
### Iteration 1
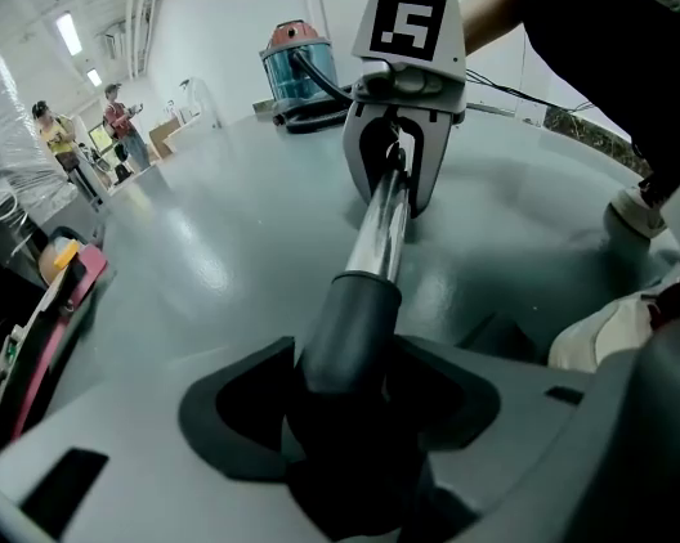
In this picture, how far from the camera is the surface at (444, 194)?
24.2 cm.
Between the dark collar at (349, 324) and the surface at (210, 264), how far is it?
23.1 cm.
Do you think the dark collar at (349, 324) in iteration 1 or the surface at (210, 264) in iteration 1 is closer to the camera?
The dark collar at (349, 324) in iteration 1.

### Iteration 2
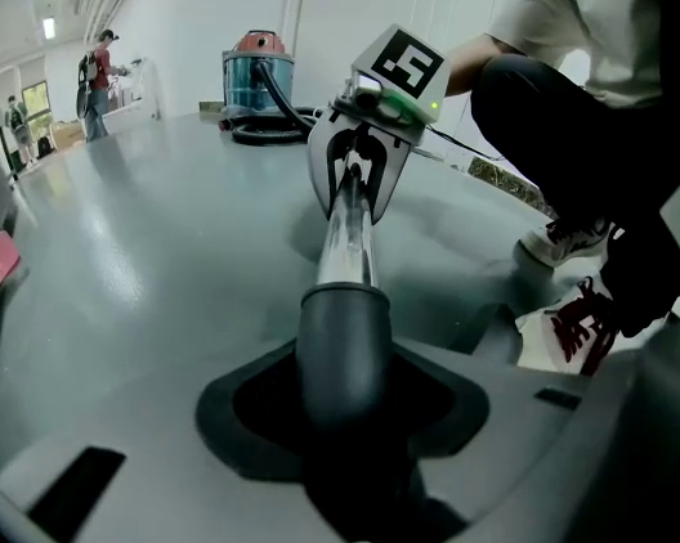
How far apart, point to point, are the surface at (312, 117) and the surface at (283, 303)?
80.2 cm.
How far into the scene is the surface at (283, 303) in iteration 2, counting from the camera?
19.0 cm.
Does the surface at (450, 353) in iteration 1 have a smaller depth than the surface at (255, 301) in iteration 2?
Yep.
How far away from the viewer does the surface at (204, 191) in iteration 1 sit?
39.9 cm.
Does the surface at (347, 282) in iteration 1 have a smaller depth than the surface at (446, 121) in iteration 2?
Yep.
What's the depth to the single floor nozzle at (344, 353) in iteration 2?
7.2 cm.
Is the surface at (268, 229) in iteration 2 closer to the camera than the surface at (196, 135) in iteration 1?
Yep.
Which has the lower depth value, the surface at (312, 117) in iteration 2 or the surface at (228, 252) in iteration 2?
The surface at (228, 252) in iteration 2.
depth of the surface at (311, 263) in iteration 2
23.1 cm.
